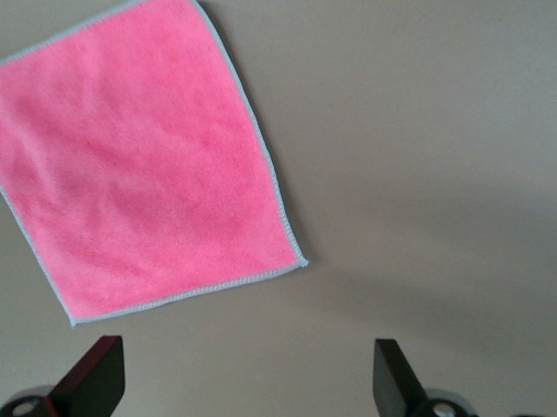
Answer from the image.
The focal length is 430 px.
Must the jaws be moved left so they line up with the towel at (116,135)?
yes
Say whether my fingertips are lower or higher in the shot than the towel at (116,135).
lower
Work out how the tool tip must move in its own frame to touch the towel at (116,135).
left 0.122 m, then up 0.084 m, then forward 0.195 m
